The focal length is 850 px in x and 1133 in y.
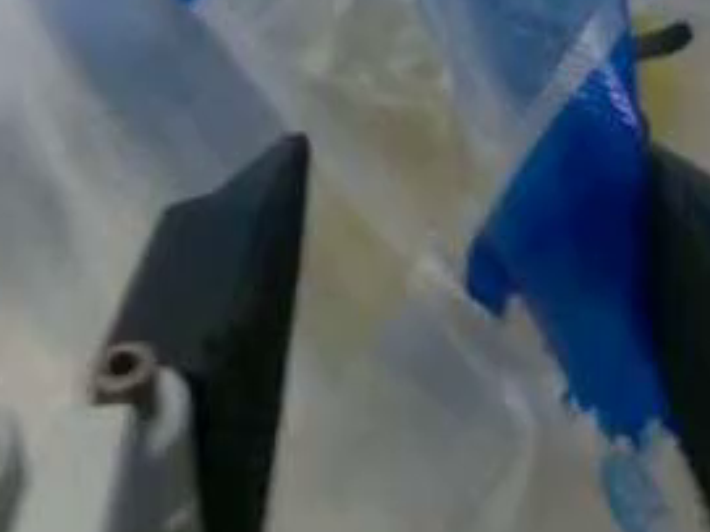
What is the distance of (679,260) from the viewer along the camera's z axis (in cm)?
11.8

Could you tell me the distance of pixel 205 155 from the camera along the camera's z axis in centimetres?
20.4

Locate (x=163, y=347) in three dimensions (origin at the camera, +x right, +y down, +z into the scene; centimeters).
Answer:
(-2.1, 0.7, 9.8)

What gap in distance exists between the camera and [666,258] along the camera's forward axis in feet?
0.407

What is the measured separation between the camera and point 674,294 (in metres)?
0.122

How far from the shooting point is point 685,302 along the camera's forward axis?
4.67 inches

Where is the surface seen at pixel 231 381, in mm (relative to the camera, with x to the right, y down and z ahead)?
(-14, 10, 100)

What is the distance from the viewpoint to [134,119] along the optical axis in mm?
201

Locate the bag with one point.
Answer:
(470, 64)

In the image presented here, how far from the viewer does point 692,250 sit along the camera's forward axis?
0.114m

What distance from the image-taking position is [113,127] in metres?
0.201
